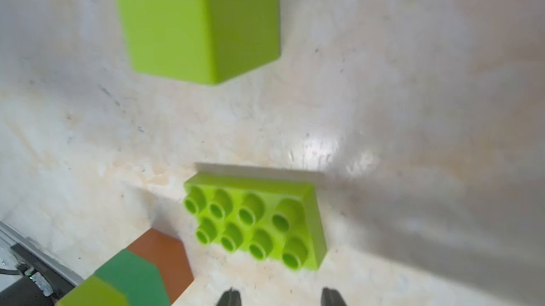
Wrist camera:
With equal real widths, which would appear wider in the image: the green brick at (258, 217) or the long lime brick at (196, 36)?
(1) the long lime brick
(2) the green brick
(1)
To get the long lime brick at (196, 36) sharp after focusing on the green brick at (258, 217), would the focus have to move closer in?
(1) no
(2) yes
(2)
